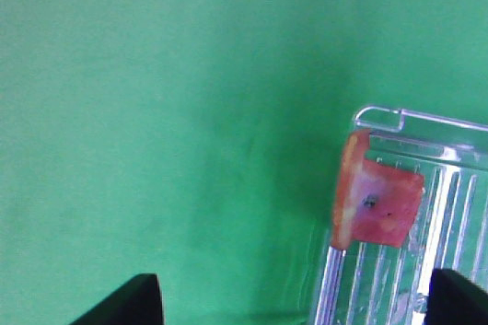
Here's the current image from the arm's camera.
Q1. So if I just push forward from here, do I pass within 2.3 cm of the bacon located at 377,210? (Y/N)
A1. N

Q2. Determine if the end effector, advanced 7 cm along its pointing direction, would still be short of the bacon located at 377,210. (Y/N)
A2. Y

